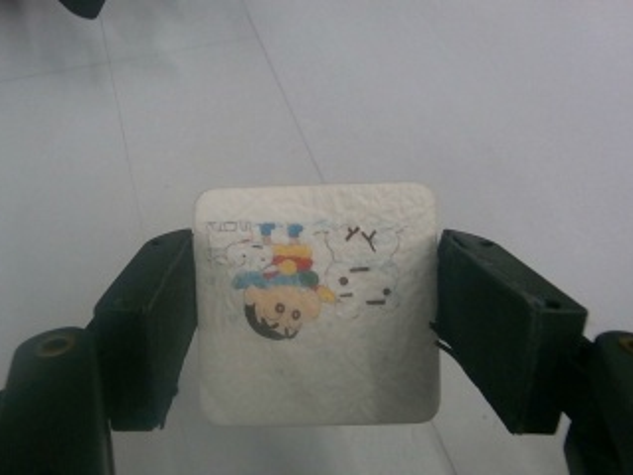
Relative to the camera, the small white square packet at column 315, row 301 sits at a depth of 3 inches.
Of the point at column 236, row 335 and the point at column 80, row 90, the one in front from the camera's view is the point at column 236, row 335.
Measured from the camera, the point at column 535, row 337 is 3 inches away.
